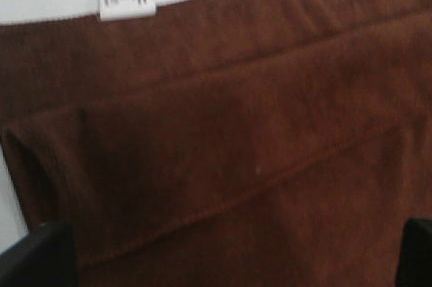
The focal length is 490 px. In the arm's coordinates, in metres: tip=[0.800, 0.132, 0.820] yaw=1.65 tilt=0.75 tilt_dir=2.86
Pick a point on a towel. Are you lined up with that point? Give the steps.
Towel: pixel (280, 208)
Where the gripper would land, going straight down: (160, 269)
Offset right in the picture ≈ 0.054 m
Offset up in the picture ≈ 0.029 m
Picture right, in the arm's axes = (cos(yaw), sin(yaw)) = (cos(1.65), sin(1.65)) = (-0.079, 0.997)
Picture up, in the arm's axes = (-sin(yaw), cos(yaw)) = (-0.997, -0.079)
Move = offset right · picture right + offset up · picture up = 0.054 · (-0.079, 0.997) + 0.029 · (-0.997, -0.079) = (-0.033, 0.052) m
New position = tip + move = (0.800, 0.132) + (-0.033, 0.052) = (0.767, 0.184) m
Distance to move = √((-0.033)² + 0.052²) = 0.062 m
Lined up (within 0.02 m)? 0.062 ≥ 0.02, so no
